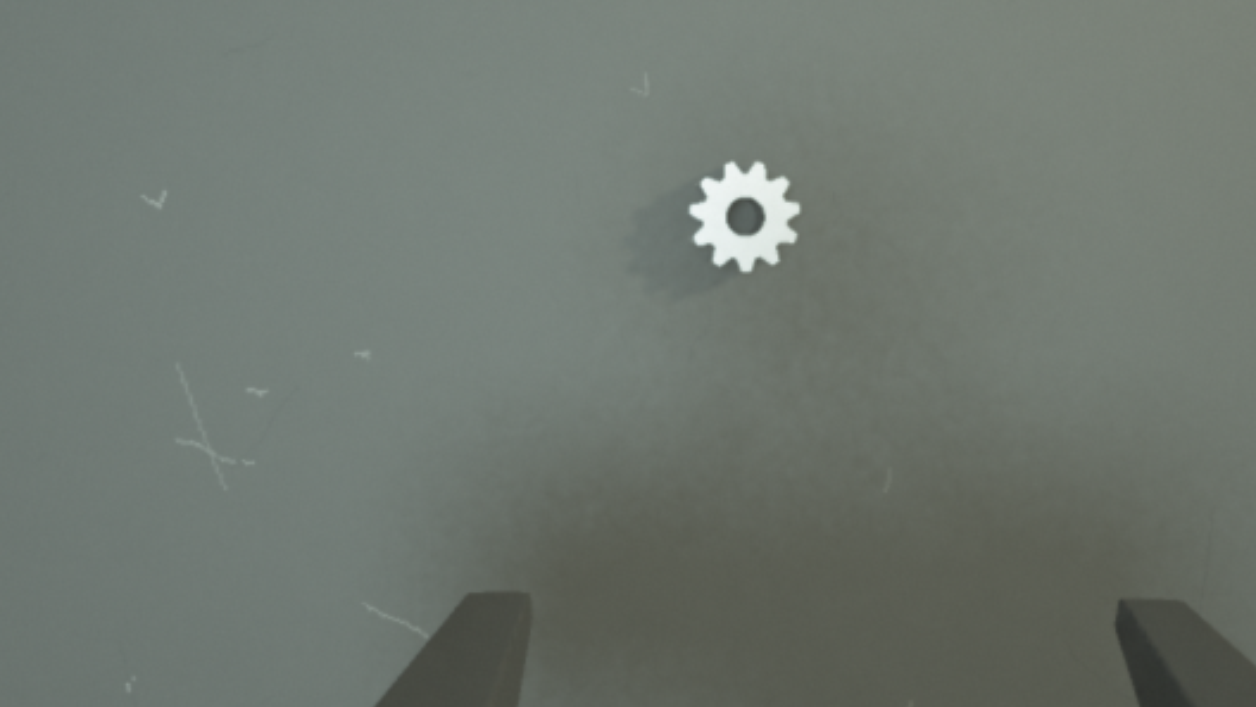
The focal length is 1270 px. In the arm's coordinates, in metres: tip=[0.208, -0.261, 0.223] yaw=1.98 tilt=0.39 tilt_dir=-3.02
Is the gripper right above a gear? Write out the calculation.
Gear: pixel (762, 227)
Spot straight below the gripper: (691, 402)
Error right in the picture ≈ 0.012 m
Error up in the picture ≈ 0.038 m
Picture right, in the arm's axes = (cos(yaw), sin(yaw)) = (cos(1.98), sin(1.98)) = (-0.398, 0.917)
Picture up, in the arm's axes = (-sin(yaw), cos(yaw)) = (-0.917, -0.398)
Move = error right × picture right + error up × picture up = 0.012 × (-0.398, 0.917) + 0.038 × (-0.917, -0.398) = (-0.040, -0.004) m
Target = tip + move = (0.208, -0.261) + (-0.040, -0.004) = (0.168, -0.265) m
Length of the move = √((-0.040)² + (-0.004)²) = 0.040 m
Lined up (within 0.02 m)? 0.040 ≥ 0.02, so no
